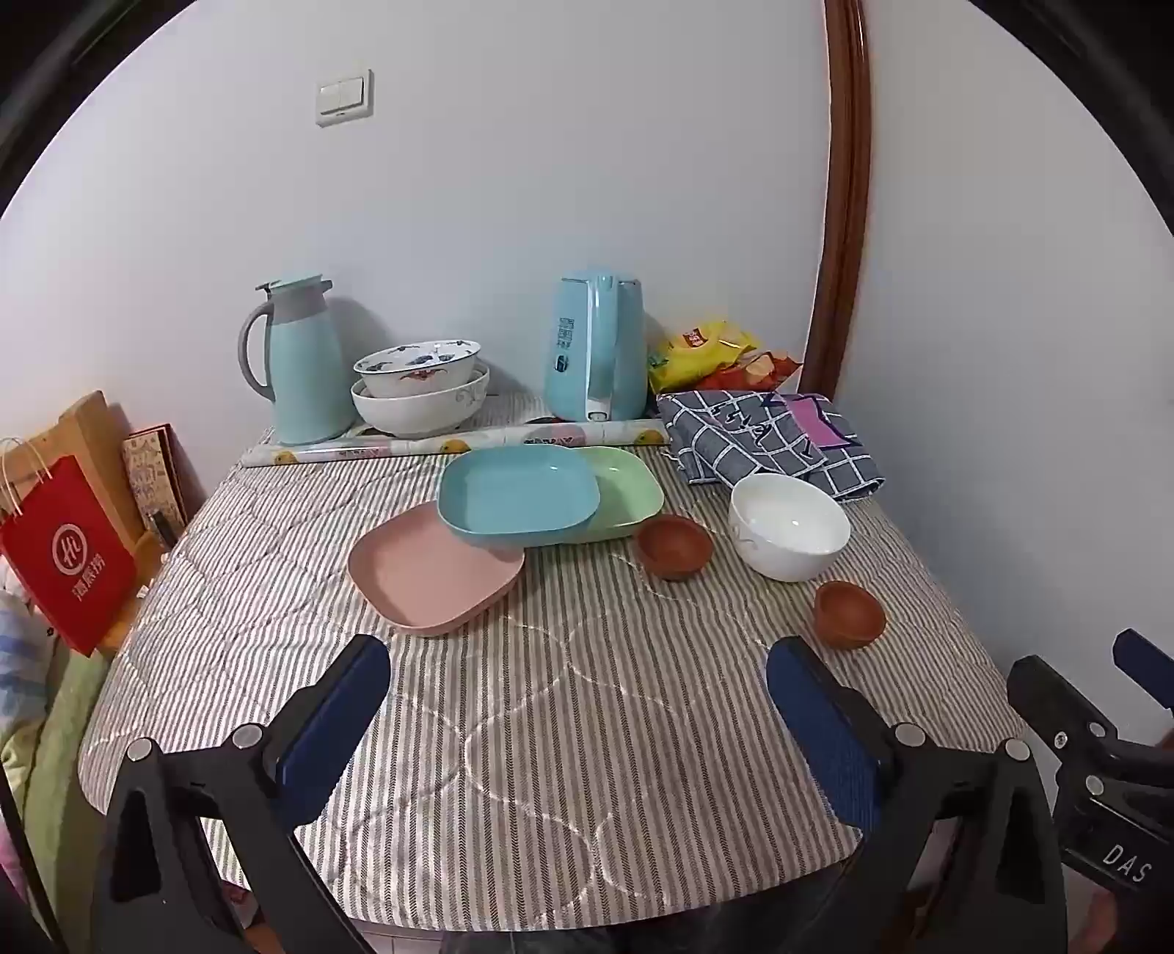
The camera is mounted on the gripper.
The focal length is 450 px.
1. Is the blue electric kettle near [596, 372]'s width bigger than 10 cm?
yes
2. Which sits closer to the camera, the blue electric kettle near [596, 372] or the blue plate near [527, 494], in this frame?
It's the blue plate.
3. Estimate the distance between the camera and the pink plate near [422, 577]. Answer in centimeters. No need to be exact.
Somewhere near 38 cm.
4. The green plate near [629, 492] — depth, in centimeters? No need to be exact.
Estimated at 49 cm.
